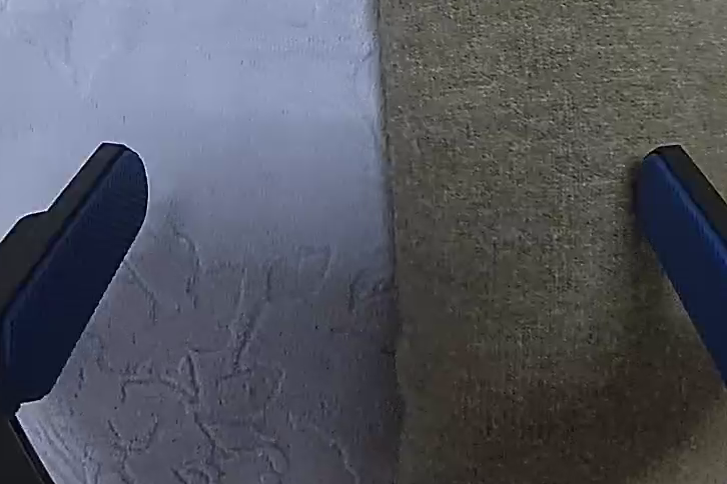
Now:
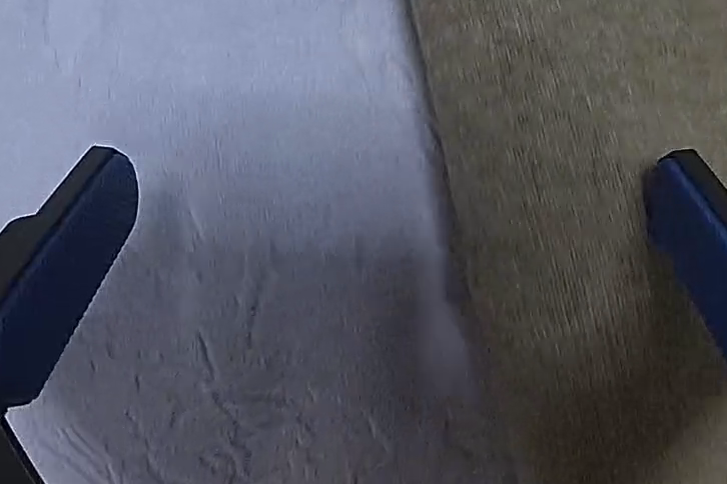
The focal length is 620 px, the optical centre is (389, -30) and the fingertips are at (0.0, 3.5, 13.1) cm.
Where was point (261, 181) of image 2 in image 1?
[262, 215]
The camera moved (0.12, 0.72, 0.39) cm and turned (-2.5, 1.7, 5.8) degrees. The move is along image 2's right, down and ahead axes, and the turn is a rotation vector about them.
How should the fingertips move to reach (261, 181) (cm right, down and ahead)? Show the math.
In image 1: (262, 215)
Lens distortion: too large to triangulate
Depth ≈ 13.8 cm
Right of the camera ≈ -3.0 cm
Down from the camera ≈ 5.0 cm
Offset = (right, down, depth) − fingertips = (-3.0, 5.0, 13.8) − (0.0, 3.5, 13.1) = (-3.0, 1.5, 0.7) cm
Would closing now pinch that exact spot? maybe
